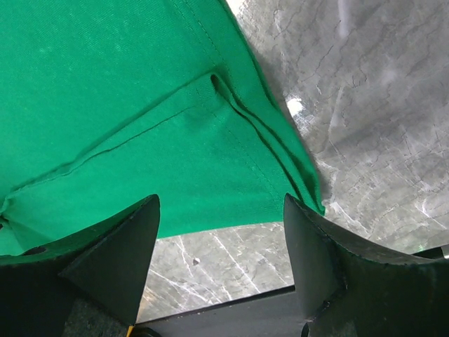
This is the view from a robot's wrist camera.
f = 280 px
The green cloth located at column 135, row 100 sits 8 centimetres from the gripper's fingertips.
